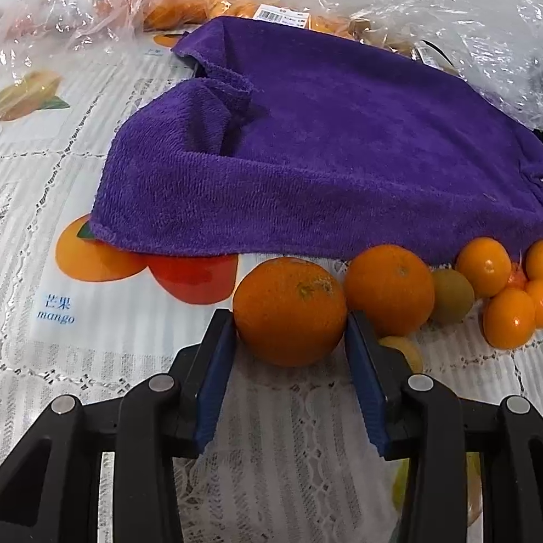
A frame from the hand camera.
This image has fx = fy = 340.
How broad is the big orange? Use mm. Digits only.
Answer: 38
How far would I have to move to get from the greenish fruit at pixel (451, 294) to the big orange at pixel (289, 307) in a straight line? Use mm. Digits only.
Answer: 81
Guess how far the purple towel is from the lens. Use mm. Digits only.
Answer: 215
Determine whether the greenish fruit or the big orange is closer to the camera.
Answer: big orange
